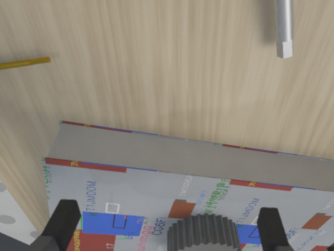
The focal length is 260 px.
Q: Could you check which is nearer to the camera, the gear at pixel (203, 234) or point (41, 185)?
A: The gear at pixel (203, 234).
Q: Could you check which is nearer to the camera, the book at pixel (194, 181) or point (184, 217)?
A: The book at pixel (194, 181).
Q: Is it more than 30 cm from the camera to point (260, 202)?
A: Nope.
